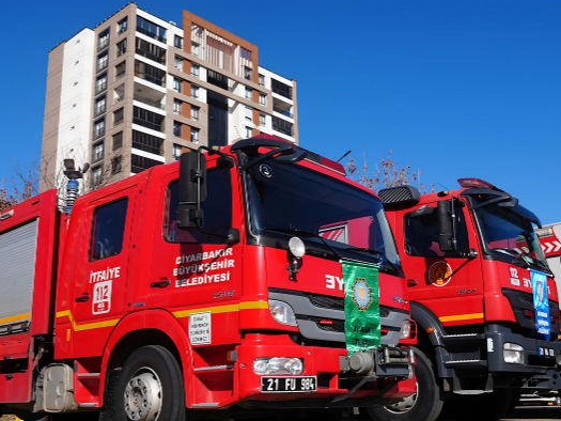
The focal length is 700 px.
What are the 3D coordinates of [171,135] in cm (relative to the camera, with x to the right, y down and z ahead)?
(-901, -623, 5779)

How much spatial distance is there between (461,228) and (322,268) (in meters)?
2.81

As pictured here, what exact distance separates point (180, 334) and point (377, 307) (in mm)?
1830

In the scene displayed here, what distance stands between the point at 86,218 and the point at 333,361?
11.2ft

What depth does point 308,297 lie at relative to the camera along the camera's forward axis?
5815mm

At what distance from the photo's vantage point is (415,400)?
26.1ft

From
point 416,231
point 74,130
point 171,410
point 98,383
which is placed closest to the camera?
point 171,410

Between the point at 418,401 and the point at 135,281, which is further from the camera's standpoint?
the point at 418,401

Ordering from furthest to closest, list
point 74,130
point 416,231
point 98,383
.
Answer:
point 74,130, point 416,231, point 98,383

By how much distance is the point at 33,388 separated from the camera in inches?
306

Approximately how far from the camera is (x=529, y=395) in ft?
40.2

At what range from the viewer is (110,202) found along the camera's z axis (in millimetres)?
7376

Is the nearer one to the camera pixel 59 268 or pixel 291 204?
pixel 291 204

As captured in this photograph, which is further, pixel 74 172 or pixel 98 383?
pixel 74 172

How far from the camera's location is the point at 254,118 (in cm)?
6751

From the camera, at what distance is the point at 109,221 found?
7.30 m

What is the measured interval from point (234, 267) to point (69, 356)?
2.68m

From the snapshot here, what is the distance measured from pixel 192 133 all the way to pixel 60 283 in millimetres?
53756

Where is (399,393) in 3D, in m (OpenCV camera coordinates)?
(1.13, 1.75, 6.59)

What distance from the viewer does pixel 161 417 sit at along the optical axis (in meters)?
6.05

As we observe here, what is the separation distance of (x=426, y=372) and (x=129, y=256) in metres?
3.64

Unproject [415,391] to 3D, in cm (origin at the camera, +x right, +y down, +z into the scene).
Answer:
(133, 178, 680)

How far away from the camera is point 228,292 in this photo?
224 inches
